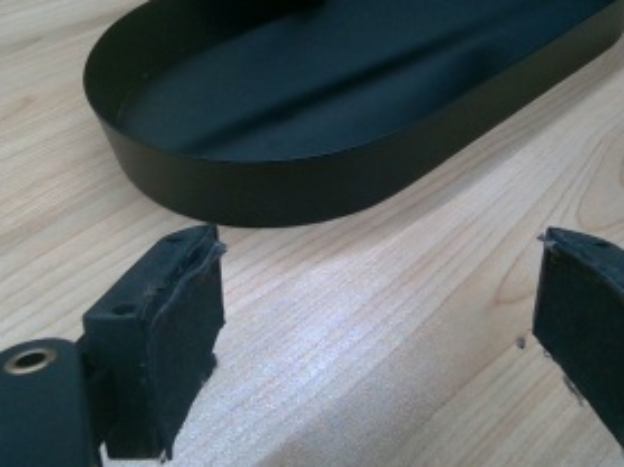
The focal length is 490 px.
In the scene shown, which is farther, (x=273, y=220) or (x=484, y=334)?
(x=273, y=220)

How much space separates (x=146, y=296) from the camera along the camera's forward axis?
2.90 inches

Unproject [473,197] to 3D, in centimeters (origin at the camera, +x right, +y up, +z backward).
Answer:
(5.9, 1.3, -17.5)

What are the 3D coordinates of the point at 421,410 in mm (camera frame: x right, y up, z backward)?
(29, -46, -127)

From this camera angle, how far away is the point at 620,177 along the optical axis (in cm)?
17.6

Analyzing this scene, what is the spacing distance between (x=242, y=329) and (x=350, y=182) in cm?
5.9

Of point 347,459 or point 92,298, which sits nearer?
point 347,459

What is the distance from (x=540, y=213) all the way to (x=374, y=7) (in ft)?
0.56

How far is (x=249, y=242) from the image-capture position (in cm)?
16.9

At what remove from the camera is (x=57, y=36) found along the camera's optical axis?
281mm

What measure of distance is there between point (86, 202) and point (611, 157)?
0.20 m

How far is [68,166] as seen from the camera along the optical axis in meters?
0.20

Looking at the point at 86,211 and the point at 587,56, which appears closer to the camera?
the point at 86,211

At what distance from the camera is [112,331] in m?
0.07

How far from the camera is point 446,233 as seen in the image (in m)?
0.17

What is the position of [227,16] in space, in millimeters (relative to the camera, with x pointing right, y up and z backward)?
(-45, 115, -258)

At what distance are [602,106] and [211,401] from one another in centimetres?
19.8

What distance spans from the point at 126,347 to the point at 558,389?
0.11m

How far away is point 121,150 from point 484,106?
134mm

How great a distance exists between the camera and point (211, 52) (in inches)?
9.92

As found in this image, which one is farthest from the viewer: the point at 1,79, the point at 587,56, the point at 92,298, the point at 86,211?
the point at 1,79

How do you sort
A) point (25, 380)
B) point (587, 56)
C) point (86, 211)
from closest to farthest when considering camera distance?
point (25, 380), point (86, 211), point (587, 56)

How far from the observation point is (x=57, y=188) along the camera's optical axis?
0.638 feet
